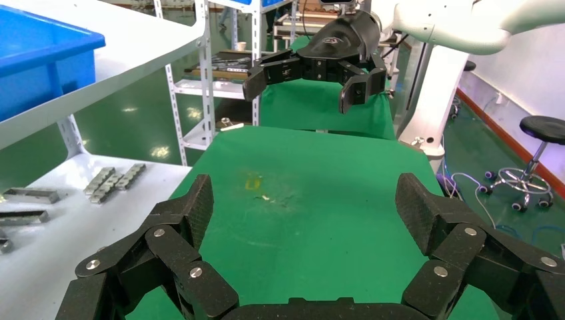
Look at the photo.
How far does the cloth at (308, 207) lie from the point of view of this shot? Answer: 58.6 cm.
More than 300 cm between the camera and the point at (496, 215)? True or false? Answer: False.
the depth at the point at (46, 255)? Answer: 57.6 cm.
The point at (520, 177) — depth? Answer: 220.1 cm.
